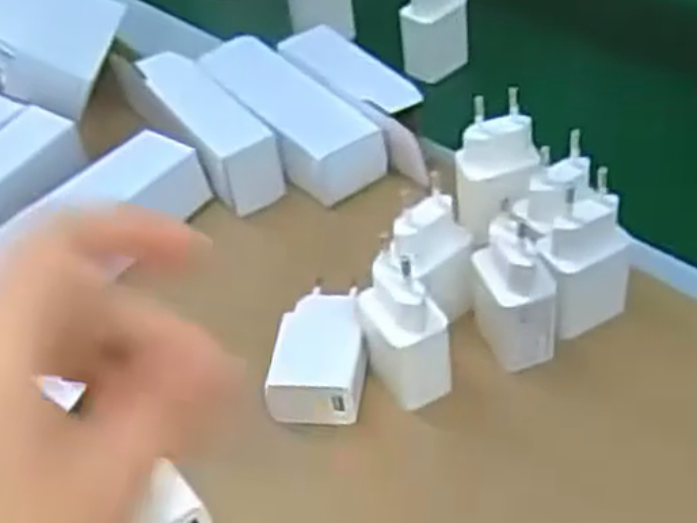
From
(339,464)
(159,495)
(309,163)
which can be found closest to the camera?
(159,495)

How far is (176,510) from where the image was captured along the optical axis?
0.375m

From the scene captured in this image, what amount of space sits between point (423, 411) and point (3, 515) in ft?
0.801

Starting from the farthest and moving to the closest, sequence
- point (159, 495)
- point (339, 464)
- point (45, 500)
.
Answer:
point (339, 464) > point (159, 495) > point (45, 500)

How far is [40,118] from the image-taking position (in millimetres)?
553

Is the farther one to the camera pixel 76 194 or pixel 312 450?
pixel 76 194

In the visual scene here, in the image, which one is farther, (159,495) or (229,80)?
(229,80)

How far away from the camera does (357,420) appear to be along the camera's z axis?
1.397ft

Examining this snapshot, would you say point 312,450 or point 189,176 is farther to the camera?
point 189,176

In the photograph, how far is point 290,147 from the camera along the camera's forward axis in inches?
21.09

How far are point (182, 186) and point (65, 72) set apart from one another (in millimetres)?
92

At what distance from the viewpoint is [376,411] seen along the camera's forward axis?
42.8cm

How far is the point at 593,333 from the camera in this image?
444mm

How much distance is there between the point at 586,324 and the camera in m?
0.448

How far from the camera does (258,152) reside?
1.736 ft

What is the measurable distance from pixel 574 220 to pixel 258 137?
0.189 metres

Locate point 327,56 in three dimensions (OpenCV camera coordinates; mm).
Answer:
(-12, -122, 588)

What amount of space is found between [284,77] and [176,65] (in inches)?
2.47

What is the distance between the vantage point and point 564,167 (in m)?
0.445

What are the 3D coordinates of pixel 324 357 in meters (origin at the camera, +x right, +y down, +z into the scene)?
(-0.011, 0.043, 0.432)

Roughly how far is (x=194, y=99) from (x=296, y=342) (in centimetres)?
17.9

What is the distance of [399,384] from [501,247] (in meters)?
0.076

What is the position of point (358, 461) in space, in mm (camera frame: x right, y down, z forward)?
(4, 87, 413)
